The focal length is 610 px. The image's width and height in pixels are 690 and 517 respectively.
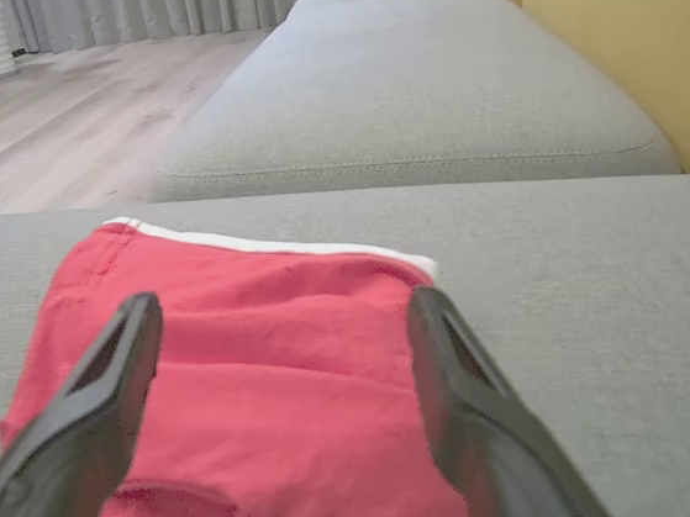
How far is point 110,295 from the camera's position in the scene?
0.229 meters

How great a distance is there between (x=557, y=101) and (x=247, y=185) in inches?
13.30

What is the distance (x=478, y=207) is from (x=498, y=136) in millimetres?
236

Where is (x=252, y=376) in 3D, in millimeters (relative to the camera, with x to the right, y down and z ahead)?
(-30, 38, 191)

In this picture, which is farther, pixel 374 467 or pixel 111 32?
pixel 111 32

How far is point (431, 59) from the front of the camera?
2.678ft

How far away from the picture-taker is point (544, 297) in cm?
30.1

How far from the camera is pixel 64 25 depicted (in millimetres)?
3614

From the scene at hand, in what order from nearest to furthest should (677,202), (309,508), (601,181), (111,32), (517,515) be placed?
(517,515), (309,508), (677,202), (601,181), (111,32)

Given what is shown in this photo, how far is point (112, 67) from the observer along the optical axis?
2983mm

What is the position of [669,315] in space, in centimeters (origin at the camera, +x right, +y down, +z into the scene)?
(14.4, 2.5, 28.7)

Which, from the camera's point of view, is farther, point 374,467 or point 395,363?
point 395,363

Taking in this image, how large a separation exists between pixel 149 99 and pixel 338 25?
1.414 metres

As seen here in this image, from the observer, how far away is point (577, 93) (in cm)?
68.9

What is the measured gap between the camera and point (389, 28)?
3.410ft

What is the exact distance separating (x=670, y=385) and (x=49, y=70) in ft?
11.431

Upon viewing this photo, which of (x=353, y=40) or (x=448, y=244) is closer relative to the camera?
(x=448, y=244)

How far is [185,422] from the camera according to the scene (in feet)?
0.580

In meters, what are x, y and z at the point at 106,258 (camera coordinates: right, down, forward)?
(-0.102, 0.000, 0.250)

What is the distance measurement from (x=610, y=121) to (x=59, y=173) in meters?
1.505

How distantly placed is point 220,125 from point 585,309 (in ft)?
1.670

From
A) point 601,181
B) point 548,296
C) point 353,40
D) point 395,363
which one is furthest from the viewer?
point 353,40

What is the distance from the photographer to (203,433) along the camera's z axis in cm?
17.3
